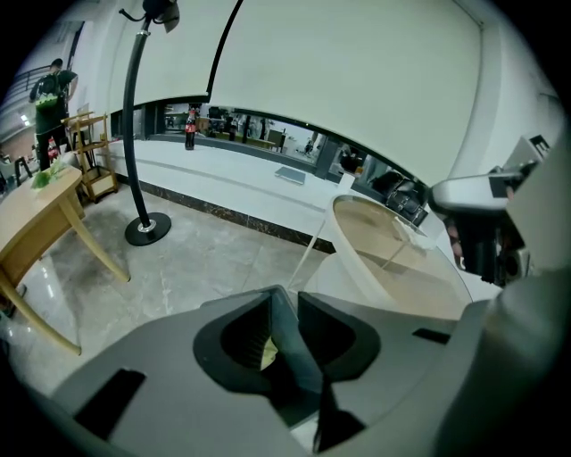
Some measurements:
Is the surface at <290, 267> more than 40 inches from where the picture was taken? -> no
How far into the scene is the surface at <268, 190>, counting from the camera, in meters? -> Roughly 0.684 meters.
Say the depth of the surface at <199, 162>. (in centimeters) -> About 66.9 centimeters.
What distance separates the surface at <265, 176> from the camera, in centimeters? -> About 65.4 centimeters from the camera.
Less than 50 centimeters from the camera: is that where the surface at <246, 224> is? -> no
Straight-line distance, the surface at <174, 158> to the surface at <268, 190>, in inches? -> Roughly 26.5 inches in a straight line.
